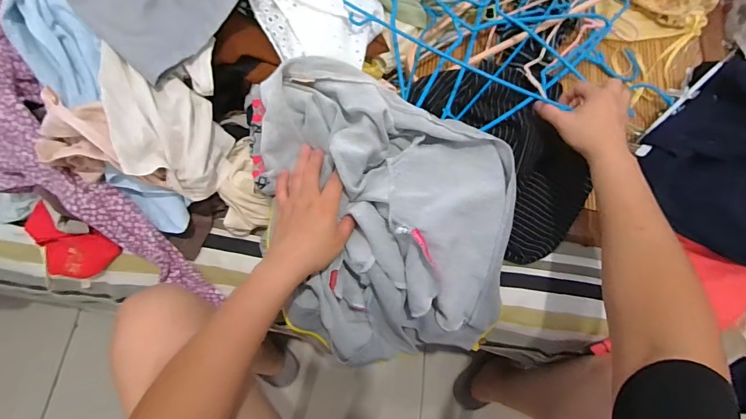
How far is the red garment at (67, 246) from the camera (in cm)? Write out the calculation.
Edge pixels: (24, 222), (107, 268)
Physical size ≈ 12.4 cm
Size in the image = √((107 - 24)² + (268 - 222)²) = 95 px
Focal length ≈ 390 px
Distance from the camera = focal length · physical size / size in the image = 390 · 12.4 / 95 = 50.9 cm
